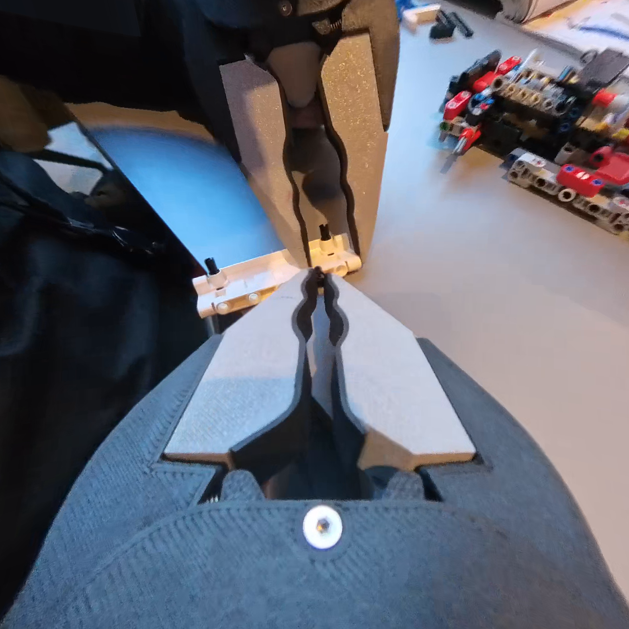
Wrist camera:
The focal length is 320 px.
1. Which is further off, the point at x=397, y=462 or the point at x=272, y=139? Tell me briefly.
The point at x=272, y=139, by depth.
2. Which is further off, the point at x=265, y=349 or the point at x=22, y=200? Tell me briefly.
The point at x=22, y=200, by depth.
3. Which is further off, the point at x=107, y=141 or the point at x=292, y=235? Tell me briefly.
The point at x=107, y=141, by depth.
